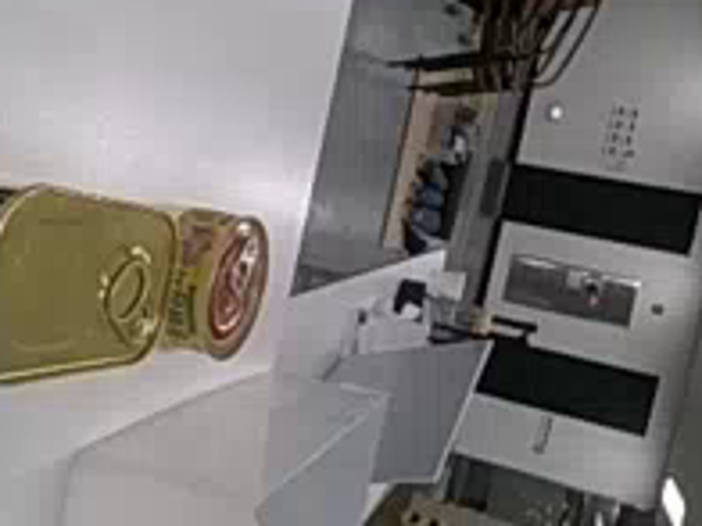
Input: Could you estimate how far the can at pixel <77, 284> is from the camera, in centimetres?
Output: 25.5
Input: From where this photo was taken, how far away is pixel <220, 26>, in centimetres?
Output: 42.2
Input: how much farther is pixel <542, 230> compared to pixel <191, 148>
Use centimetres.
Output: 851.2
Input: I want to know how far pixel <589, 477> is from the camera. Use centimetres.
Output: 910.5
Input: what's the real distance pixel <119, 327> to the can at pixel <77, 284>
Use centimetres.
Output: 4.0
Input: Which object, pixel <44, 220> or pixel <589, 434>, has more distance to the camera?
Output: pixel <589, 434>
